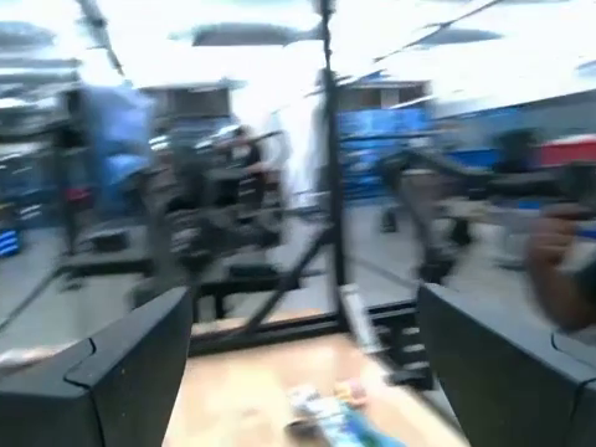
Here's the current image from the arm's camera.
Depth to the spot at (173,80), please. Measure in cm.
472 cm.
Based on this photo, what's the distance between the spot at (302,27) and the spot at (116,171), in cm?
427 cm.
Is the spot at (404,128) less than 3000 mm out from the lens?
No.
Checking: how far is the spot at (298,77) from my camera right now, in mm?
4965 mm.
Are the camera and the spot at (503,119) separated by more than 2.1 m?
Yes.
